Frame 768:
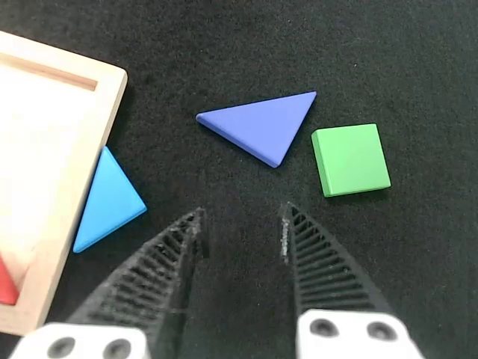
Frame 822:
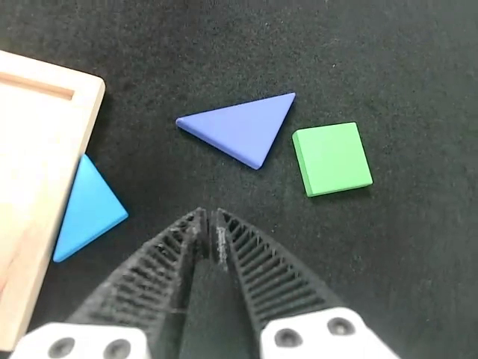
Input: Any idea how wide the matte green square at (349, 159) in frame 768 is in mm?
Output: 36 millimetres
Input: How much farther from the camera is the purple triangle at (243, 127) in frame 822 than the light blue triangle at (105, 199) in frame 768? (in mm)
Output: 24 millimetres
